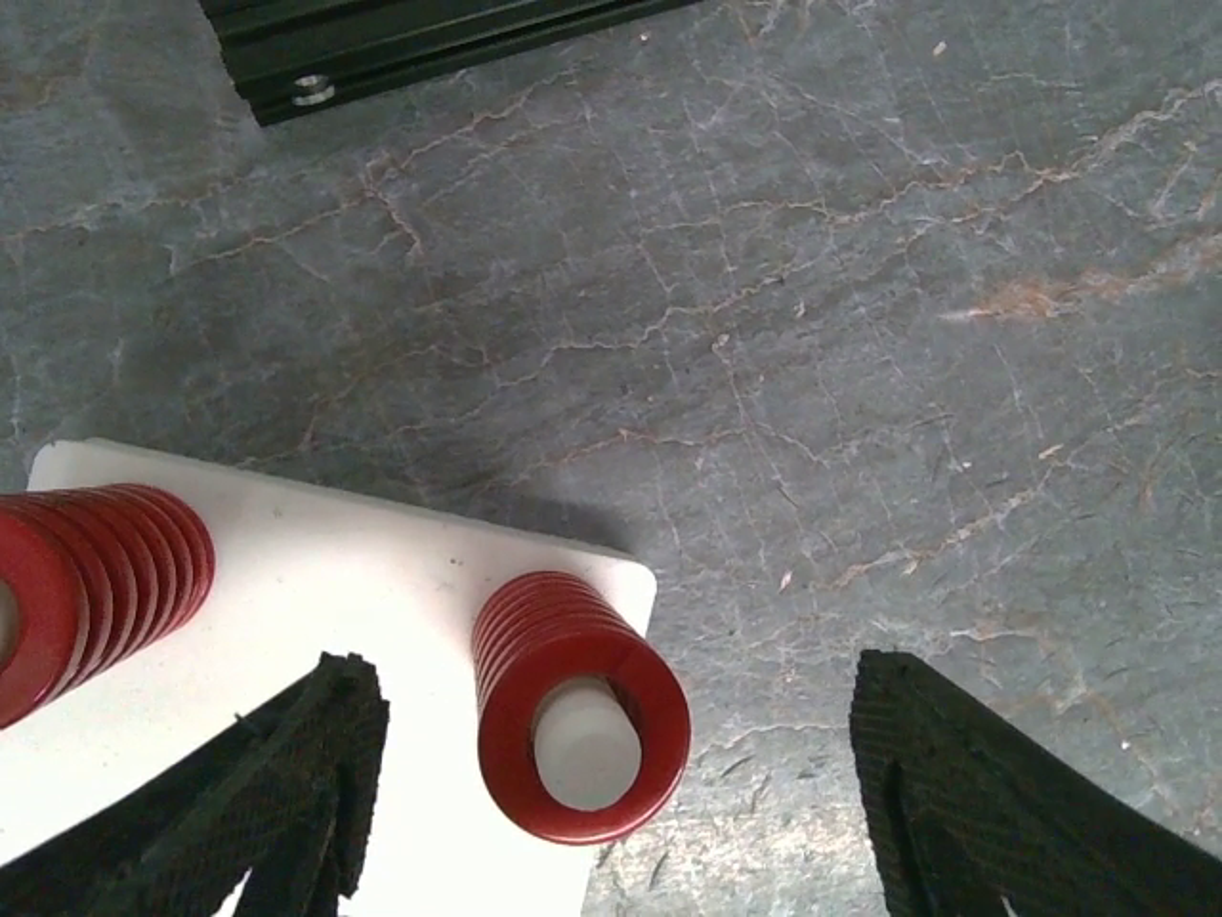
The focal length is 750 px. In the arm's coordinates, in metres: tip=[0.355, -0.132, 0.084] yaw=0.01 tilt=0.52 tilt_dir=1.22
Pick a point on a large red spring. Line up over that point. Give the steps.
Large red spring: pixel (583, 707)
Where the gripper would land: (628, 728)
Offset right in the image ≈ -0.006 m
Offset up in the image ≈ 0.003 m
Image right, in the arm's axes = (cos(yaw), sin(yaw)) = (cos(0.01), sin(0.01)) = (1.000, 0.010)
Image up, in the arm's axes = (-sin(yaw), cos(yaw)) = (-0.010, 1.000)
Move = offset right * image right + offset up * image up = -0.006 * (1.000, 0.010) + 0.003 * (-0.010, 1.000) = (-0.006, 0.003) m
New position = tip + move = (0.355, -0.132) + (-0.006, 0.003) = (0.349, -0.129) m
Length of the move = sqrt((-0.006)^2 + 0.003^2) = 0.007 m
Already lined up (within 0.02 m)? 0.007 < 0.02, so yes
